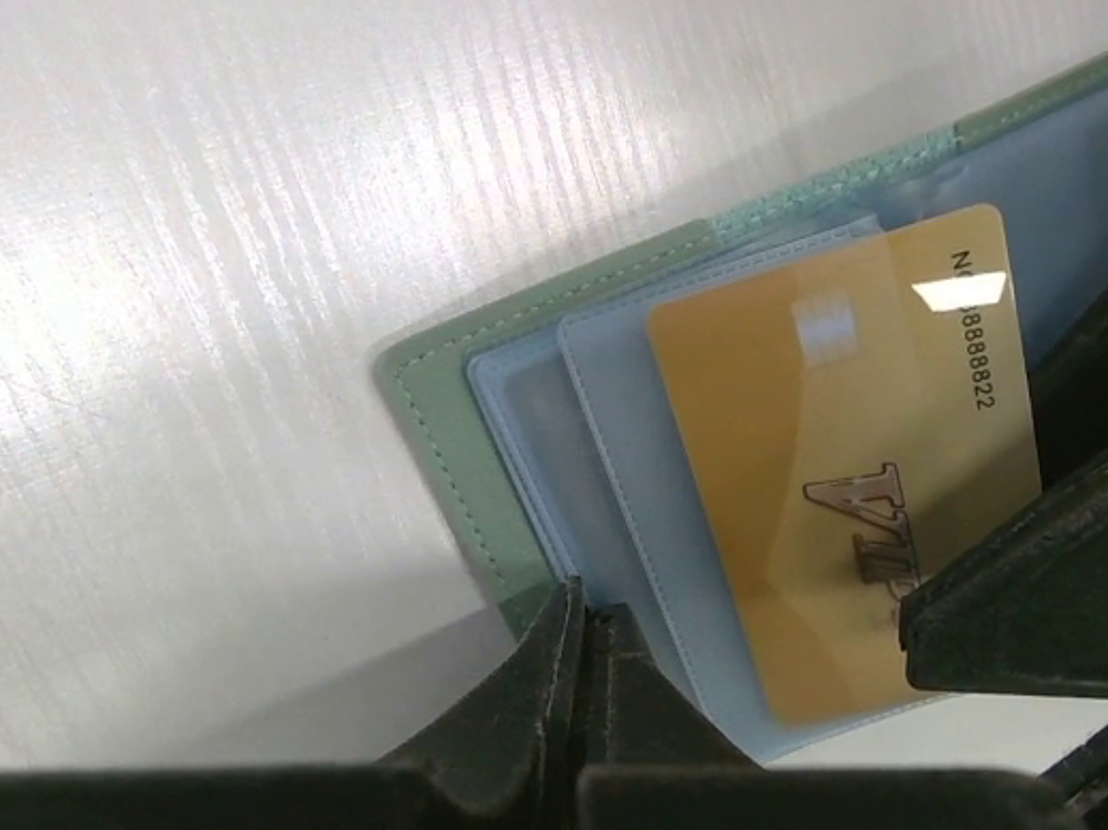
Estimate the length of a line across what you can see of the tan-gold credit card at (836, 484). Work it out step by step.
Actual size: about 5.4 cm
Opposite edges: (711, 524), (1033, 424)
Size in pixels = sqrt((1033 - 711)^2 + (524 - 424)^2) = 337 px
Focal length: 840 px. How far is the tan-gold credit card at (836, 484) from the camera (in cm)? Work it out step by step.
Depth = focal length * actual size / size in pixels = 840 * 5.4 / 337 = 13.5 cm
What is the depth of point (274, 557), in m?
0.13
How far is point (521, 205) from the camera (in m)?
0.14
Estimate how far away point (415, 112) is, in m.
0.13
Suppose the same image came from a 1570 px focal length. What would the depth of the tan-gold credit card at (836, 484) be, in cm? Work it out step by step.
Depth = focal length * actual size / size in pixels = 1570 * 5.4 / 337 = 25.2 cm
